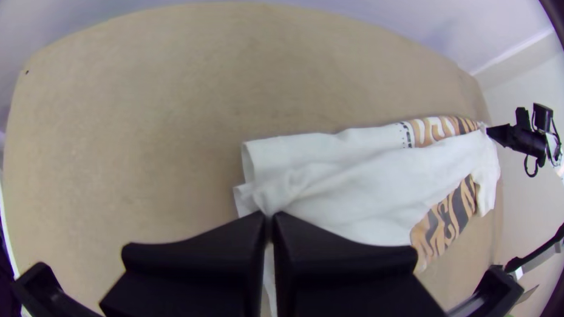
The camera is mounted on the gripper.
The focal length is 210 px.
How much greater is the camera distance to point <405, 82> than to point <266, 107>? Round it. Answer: about 0.08 m
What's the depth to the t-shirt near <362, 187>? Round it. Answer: about 0.16 m
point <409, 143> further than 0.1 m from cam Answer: yes
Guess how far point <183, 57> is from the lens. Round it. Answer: about 0.15 m
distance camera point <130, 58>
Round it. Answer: about 0.13 m
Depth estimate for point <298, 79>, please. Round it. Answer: about 0.18 m
